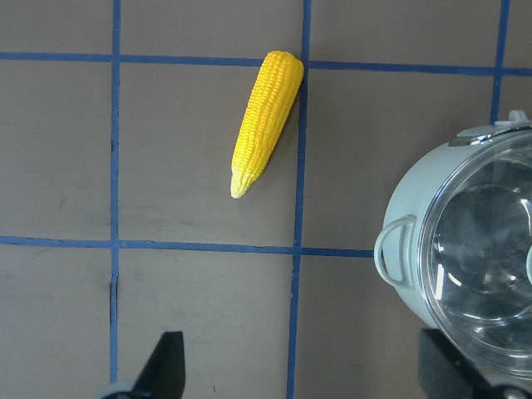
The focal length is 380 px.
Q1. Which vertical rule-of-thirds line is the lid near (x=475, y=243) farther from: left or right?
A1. left

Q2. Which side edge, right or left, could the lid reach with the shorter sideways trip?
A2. right

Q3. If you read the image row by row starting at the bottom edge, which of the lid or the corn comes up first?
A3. the lid

